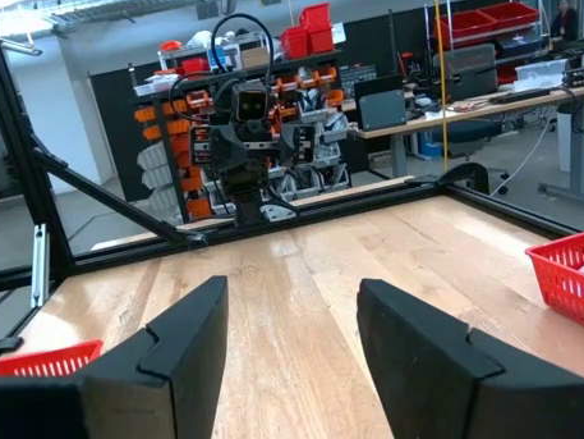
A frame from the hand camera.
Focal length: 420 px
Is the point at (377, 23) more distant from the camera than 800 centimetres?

No

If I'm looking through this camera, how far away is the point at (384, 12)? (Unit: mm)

Around 3958 millimetres

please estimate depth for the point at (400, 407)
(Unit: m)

Around 0.084 metres

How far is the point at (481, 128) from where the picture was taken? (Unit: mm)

Around 3009 millimetres

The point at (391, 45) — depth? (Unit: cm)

Around 396.1 centimetres

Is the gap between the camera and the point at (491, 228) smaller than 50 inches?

Yes

